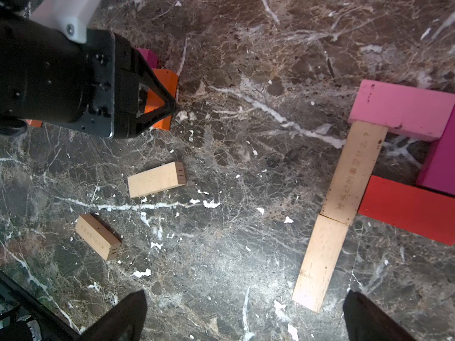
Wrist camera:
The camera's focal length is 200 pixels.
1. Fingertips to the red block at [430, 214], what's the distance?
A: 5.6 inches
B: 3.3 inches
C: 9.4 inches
A
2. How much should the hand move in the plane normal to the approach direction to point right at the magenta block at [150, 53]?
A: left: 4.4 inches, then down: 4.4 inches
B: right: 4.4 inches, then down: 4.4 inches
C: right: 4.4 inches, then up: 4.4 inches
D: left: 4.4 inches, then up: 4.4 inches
D
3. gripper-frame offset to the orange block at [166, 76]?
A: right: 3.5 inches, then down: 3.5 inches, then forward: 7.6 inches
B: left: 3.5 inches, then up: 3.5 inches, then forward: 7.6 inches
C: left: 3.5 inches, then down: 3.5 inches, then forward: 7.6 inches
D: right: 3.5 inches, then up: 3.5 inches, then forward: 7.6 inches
B
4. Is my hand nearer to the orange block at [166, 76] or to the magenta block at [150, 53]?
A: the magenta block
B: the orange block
B
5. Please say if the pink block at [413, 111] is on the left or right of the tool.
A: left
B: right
B
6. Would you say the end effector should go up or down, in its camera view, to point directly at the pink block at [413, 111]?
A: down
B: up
B
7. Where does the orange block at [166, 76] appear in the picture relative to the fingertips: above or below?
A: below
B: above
B
